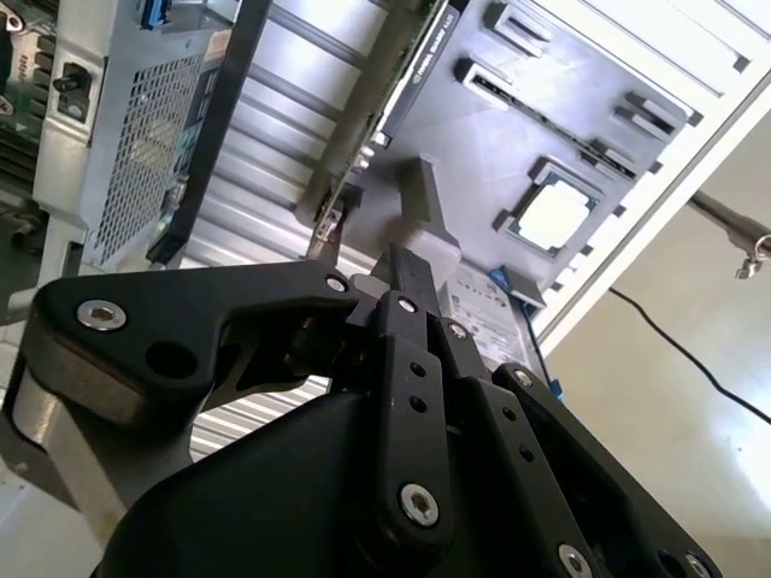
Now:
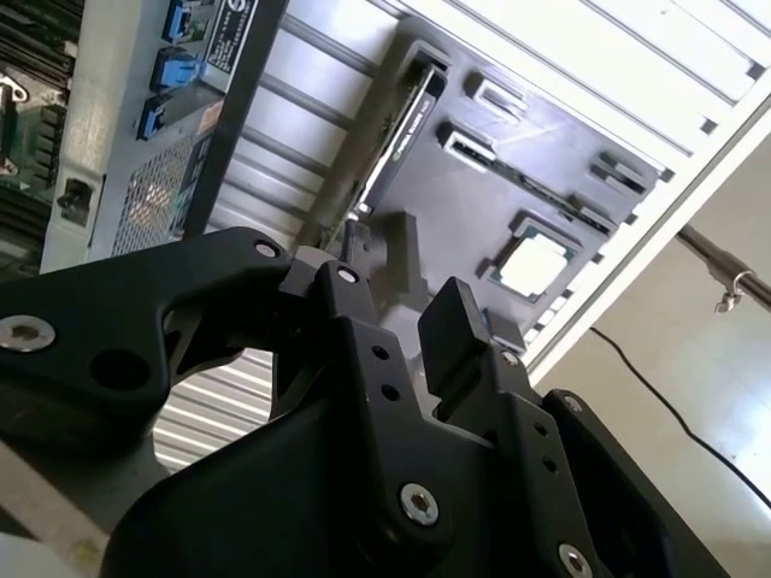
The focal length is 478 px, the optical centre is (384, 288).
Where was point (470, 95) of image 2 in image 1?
[490, 26]
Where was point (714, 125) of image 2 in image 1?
[747, 62]
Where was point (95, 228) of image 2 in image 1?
[96, 126]
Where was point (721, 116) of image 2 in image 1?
[754, 51]
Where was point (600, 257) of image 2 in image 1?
[622, 209]
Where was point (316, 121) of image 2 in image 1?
[328, 60]
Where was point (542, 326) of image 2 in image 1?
[560, 286]
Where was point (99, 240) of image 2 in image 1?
[100, 144]
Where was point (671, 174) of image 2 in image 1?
[700, 117]
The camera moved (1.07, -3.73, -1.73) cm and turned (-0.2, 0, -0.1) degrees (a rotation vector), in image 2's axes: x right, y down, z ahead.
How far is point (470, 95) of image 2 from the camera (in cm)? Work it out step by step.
In image 1: (490, 26)
Lens distortion: small
Corrected for the turn = (490, 26) rotated by (0.2, 0, 0.1) degrees = (491, 24)
Disparity in y = 24 - 95 = -71 px
Pixels from centre = 24 - 288 = -264 px
Depth = (focal length × move down - pixels from centre × move ahead) / disparity = (478 × (-3.73) - (-264) × (-1.73)) / (-71) = (-1782.94 - 456.72) / (-71) = -2239.66 / (-71) = 31.5 cm
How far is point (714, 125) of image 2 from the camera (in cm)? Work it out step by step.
In image 1: (747, 62)
Lens distortion: small
Corrected for the turn = (747, 62) rotated by (0.2, 0, 0.1) degrees = (748, 61)
Disparity in y = 61 - 125 = -64 px
Pixels from centre = 61 - 288 = -227 px
Depth = (focal length × move down - pixels from centre × move ahead) / disparity = (478 × (-3.73) - (-227) × (-1.73)) / (-64) = (-1782.94 - 392.71) / (-64) = -2175.65 / (-64) = 34.0 cm
